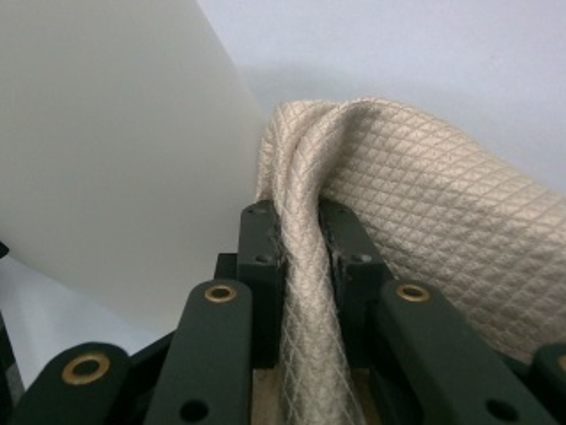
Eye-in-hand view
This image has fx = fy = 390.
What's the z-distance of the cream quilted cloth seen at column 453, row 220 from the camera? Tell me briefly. Approximately 91 millimetres.
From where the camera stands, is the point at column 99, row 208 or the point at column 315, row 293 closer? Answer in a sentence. The point at column 315, row 293 is closest.
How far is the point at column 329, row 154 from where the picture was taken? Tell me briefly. Roughly 95 millimetres.
